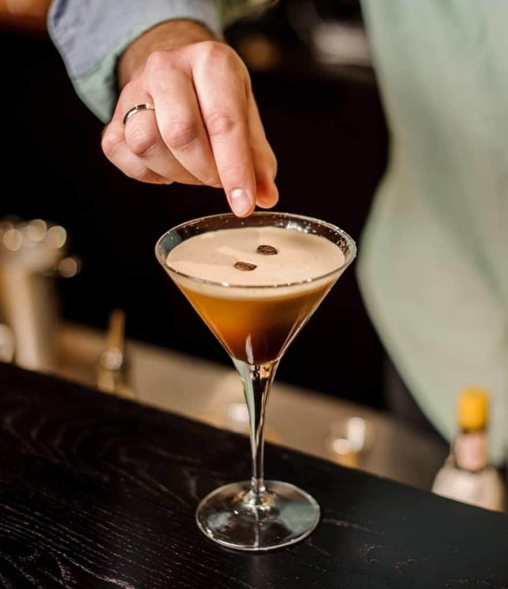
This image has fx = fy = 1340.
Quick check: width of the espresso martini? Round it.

about 8 centimeters

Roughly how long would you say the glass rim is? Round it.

about 10 centimeters

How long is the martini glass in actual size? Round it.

about 18 centimeters

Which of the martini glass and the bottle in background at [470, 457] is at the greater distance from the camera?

the bottle in background

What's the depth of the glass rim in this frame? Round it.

about 75 centimeters

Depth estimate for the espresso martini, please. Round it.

about 66 centimeters

